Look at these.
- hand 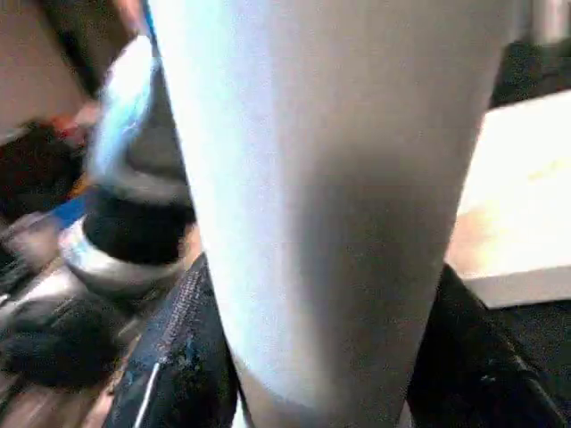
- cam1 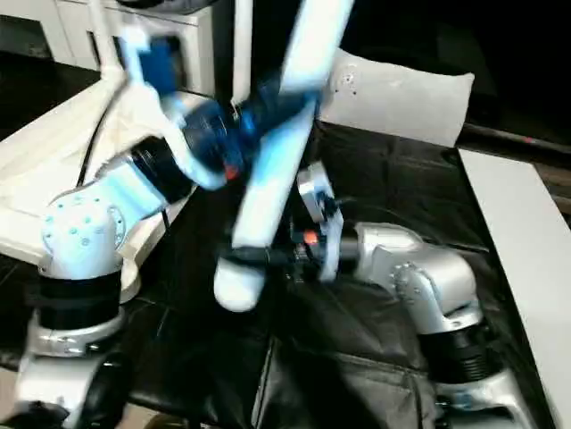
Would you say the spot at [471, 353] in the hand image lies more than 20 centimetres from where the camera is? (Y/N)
N
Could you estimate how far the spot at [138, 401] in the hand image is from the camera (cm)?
5.6
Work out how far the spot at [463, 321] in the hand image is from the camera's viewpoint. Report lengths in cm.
7.0
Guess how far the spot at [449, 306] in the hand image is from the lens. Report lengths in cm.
7.4
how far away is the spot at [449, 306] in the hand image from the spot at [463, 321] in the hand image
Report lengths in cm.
0.4
